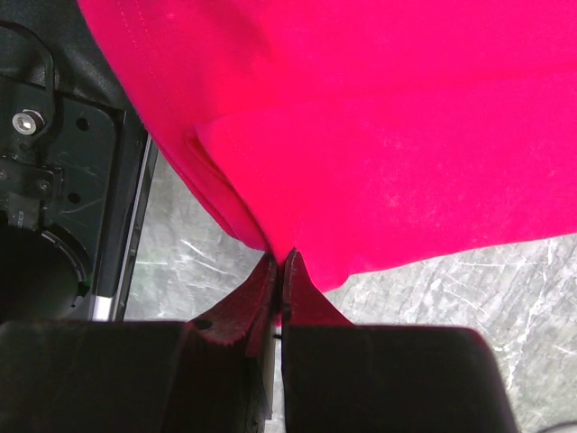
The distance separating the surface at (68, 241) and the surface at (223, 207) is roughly 9.0 cm.
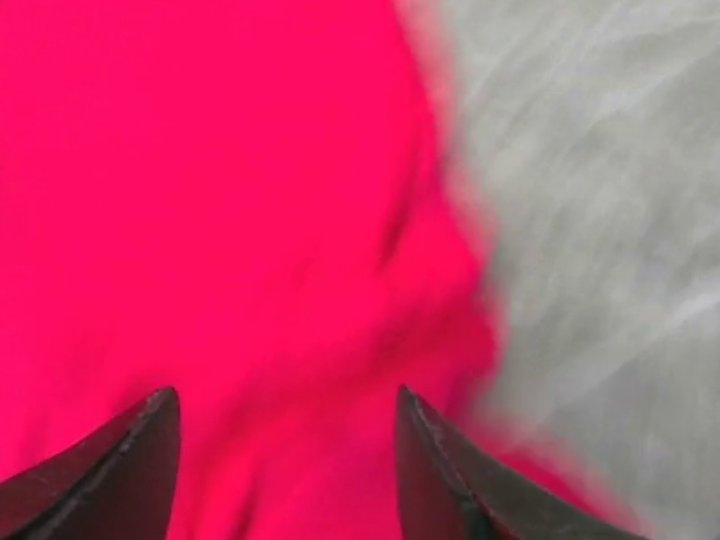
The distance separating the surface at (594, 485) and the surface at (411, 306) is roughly 10.0 cm.
